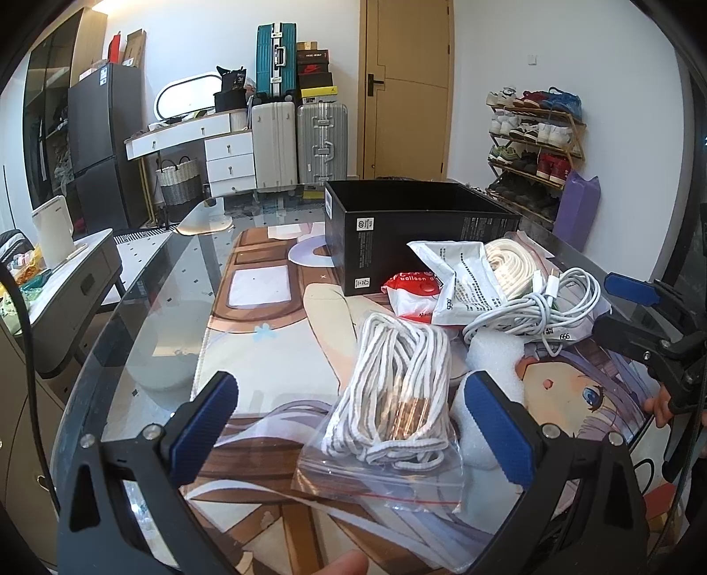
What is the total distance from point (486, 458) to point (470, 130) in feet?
8.46

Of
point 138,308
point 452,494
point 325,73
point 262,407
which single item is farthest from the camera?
point 325,73

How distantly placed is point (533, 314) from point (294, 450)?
0.560 ft

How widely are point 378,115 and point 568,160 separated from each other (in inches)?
63.37

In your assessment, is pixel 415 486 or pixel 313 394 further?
pixel 313 394

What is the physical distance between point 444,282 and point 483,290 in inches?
1.24

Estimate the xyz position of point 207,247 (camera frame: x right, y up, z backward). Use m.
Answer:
(-0.191, 0.062, -0.322)

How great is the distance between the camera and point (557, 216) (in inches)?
44.06

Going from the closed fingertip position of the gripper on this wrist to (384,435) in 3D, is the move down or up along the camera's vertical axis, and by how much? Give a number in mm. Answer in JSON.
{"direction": "down", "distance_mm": 31}

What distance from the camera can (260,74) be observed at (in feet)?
4.21

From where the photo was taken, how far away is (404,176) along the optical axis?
94.44 inches

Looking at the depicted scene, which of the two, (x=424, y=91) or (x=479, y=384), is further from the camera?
(x=424, y=91)

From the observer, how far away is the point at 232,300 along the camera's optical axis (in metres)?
0.22

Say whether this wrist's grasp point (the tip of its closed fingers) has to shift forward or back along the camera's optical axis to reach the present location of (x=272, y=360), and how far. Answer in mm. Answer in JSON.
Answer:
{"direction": "forward", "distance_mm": 40}

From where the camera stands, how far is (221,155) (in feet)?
5.02

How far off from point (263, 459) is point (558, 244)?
52.5 centimetres

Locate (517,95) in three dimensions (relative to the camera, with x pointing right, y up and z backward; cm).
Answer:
(108.2, 129.1, -116.1)

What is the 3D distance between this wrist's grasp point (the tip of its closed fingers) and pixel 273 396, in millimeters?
55

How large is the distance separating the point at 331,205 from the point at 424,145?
8.175 ft

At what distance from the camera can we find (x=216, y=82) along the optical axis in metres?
1.43

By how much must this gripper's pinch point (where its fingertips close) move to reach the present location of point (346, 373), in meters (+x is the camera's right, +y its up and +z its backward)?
(-0.003, -0.015, -0.034)

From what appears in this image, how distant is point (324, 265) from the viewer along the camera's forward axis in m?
0.27

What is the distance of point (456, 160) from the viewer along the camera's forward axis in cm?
223.7

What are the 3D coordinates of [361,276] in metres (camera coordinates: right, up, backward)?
(0.008, 0.014, -0.219)

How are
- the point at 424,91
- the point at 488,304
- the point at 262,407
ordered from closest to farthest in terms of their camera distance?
the point at 262,407
the point at 488,304
the point at 424,91

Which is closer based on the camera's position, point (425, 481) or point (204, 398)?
point (204, 398)

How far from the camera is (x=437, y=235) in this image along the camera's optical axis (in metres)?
0.21
